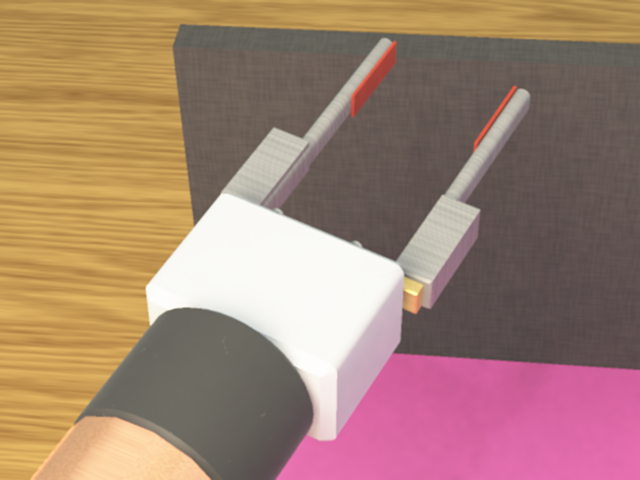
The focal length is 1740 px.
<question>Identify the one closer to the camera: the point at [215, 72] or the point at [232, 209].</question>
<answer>point at [232, 209]</answer>
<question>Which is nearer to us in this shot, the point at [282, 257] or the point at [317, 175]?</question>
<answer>point at [282, 257]</answer>
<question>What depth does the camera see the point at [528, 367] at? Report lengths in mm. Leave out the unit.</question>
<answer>971</answer>
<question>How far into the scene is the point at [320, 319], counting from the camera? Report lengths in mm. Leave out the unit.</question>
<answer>621</answer>
